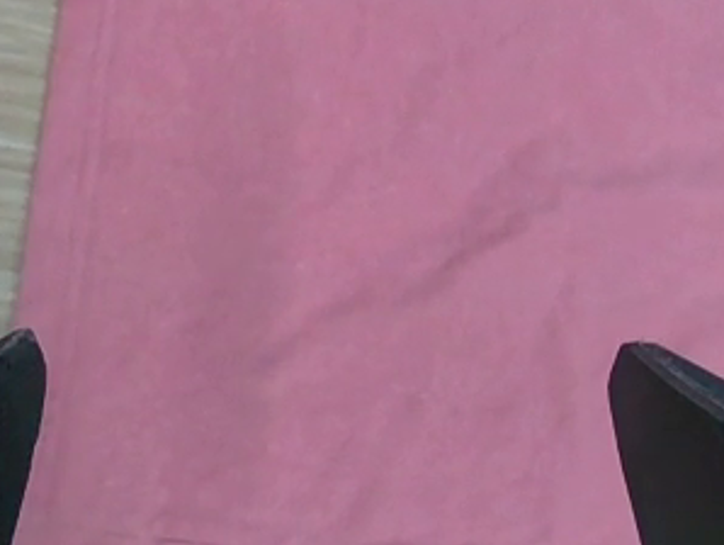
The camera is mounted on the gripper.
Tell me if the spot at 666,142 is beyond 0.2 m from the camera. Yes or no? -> Yes
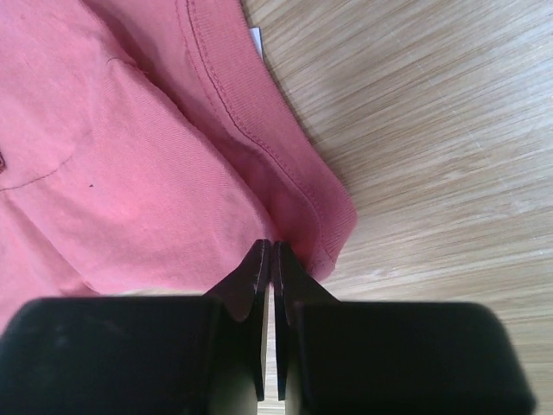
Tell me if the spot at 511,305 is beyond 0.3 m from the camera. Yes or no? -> No
